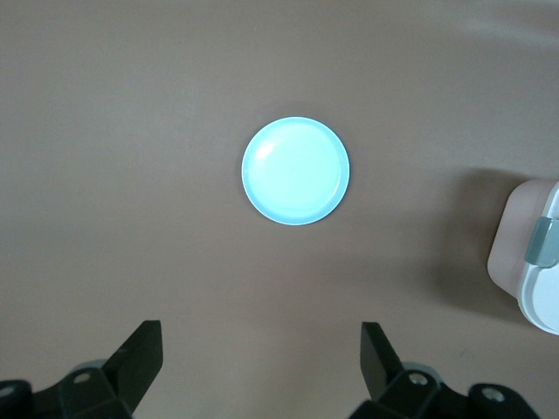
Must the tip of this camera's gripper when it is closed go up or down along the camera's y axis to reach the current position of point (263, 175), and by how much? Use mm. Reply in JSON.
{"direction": "up", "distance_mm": 128}

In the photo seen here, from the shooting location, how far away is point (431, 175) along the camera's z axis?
59.2 cm

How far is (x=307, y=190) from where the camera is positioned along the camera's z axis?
0.598 m

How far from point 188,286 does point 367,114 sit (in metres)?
0.451

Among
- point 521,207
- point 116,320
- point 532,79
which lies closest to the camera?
point 521,207

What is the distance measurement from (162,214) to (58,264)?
0.232 m

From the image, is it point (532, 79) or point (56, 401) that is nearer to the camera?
point (56, 401)

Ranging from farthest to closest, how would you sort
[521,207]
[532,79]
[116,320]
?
[116,320], [532,79], [521,207]

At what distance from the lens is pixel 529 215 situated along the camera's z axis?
0.497 m

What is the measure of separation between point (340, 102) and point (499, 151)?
0.288 metres

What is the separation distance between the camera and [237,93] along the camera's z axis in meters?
0.592

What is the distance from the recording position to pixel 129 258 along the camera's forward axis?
63.6cm

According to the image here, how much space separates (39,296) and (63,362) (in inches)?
5.55

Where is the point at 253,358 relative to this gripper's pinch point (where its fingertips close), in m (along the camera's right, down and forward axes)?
(-0.044, 0.216, 0.482)

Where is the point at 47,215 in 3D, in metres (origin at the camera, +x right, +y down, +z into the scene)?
(-0.443, 0.004, 0.633)

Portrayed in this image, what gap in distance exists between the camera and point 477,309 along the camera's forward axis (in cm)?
61.5

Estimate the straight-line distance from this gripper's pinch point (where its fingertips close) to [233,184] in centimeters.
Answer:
46.7

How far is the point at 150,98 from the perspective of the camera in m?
0.600

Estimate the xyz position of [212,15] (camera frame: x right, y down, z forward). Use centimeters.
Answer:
(-12.0, -34.1, 57.9)

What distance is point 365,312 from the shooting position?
2.053 ft

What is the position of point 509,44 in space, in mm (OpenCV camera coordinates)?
(380, -282, 561)

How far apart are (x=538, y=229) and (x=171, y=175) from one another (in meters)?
0.574

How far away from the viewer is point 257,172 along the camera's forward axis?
1.960ft

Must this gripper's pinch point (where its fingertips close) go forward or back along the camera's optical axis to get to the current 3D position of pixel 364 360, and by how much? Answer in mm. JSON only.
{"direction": "back", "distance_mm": 22}

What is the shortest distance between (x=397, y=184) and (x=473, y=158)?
5.41 inches

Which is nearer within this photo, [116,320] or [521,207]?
[521,207]
